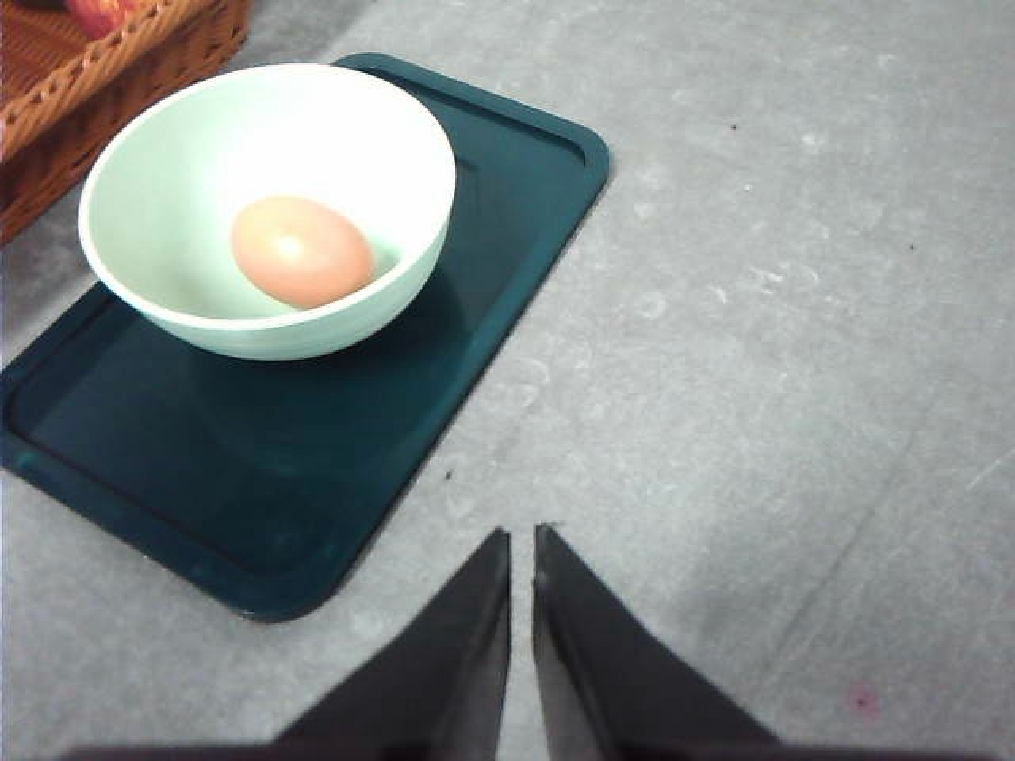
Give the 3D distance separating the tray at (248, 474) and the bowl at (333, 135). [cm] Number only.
14.3
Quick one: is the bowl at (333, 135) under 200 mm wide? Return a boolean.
true
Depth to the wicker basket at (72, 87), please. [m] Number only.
0.283
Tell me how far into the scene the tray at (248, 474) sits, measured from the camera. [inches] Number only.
10.5
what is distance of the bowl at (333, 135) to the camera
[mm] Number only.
300
